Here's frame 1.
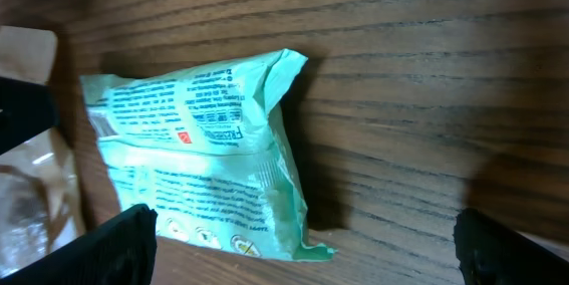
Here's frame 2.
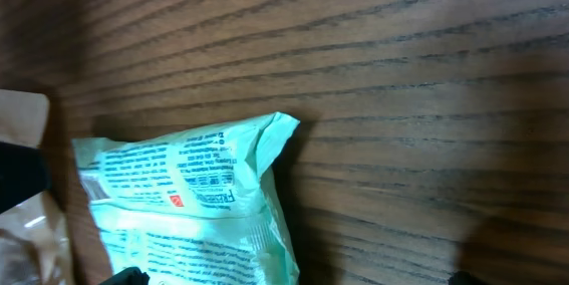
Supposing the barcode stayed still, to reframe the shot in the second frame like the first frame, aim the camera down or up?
down
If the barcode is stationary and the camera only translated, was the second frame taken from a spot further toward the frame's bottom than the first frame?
no
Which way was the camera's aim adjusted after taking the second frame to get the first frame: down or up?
down
